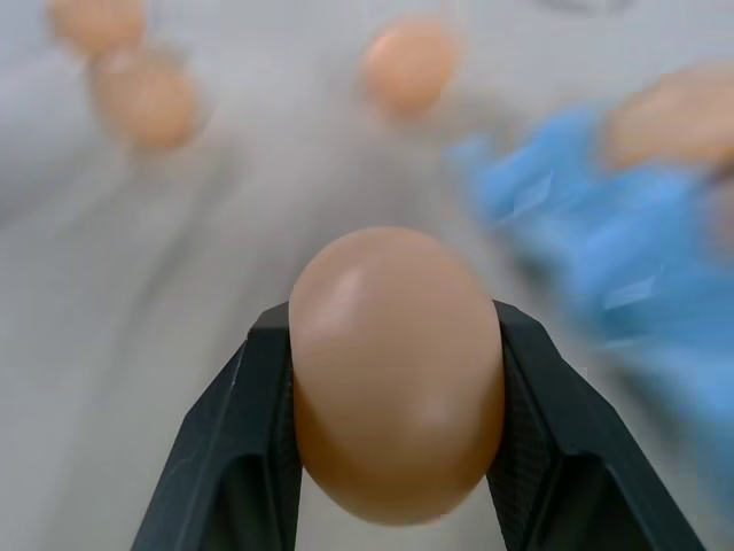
The real width of the egg at (x=396, y=373) is roughly 3.2 centimeters.
The longest visible dimension of the egg at (x=396, y=373) is 4.8 centimeters.
